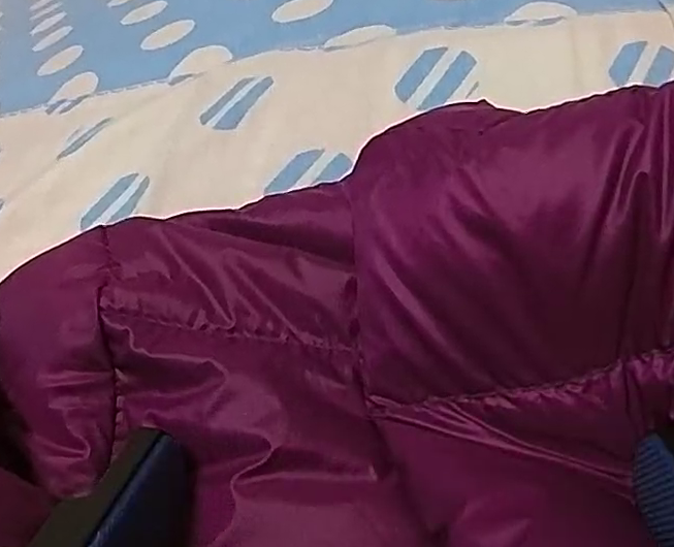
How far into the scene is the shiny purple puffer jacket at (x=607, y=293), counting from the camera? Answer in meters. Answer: 0.097 meters.
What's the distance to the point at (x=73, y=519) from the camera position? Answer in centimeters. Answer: 8.2 centimeters.
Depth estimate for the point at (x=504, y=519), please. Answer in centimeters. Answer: 9.3 centimeters.
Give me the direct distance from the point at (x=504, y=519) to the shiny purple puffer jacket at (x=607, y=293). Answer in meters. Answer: 0.040 meters.
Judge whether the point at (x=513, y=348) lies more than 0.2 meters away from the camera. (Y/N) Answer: N.
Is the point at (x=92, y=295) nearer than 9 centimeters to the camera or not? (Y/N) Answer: N.
